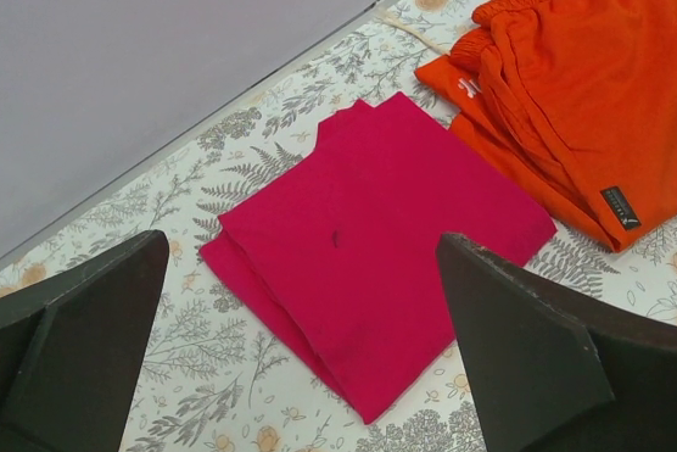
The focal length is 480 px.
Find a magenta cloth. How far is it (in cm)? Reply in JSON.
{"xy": [328, 252], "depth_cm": 43.4}
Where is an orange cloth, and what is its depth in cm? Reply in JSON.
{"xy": [585, 59], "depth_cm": 46.1}
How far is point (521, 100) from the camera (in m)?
0.46
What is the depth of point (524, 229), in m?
0.41
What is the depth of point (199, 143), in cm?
55.9
